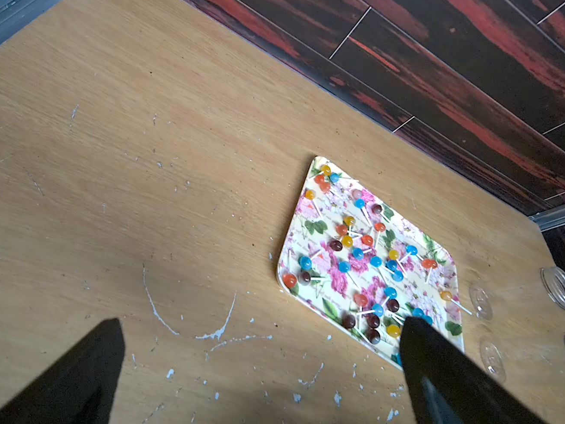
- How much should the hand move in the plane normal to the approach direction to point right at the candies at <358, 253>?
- 5.4 inches to the right and 7.2 inches down
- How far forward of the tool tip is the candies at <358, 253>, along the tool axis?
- About 9.4 inches
